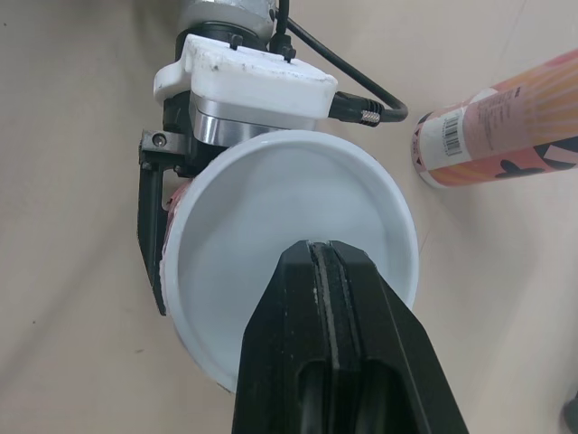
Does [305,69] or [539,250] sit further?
[539,250]

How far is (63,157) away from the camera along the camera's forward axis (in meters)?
0.18

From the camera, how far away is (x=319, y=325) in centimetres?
6.2

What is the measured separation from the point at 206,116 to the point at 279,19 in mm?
91

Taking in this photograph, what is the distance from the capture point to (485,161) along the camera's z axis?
0.23 m

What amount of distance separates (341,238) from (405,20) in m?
0.23

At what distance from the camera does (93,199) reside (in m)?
0.19

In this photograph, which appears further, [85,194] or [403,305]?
[85,194]

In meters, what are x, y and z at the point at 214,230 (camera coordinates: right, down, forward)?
(-0.021, 0.003, 0.098)

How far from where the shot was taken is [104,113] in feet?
0.63

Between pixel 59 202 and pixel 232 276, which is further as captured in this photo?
pixel 59 202

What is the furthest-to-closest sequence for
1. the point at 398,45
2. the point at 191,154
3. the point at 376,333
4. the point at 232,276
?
the point at 398,45 > the point at 191,154 > the point at 232,276 > the point at 376,333

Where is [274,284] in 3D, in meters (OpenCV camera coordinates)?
(-0.003, 0.014, 0.075)

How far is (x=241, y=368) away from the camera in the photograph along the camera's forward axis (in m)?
0.06

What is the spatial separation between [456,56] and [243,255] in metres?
0.27

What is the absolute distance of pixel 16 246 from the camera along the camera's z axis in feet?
0.58

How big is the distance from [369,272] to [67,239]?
175 mm

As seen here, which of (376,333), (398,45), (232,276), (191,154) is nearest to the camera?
(376,333)

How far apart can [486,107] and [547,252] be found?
0.17m

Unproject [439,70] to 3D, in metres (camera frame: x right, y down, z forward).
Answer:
(0.118, -0.117, 0.276)

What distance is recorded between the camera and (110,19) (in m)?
0.20

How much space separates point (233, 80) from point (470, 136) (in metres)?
0.19

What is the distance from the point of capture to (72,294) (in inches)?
7.30
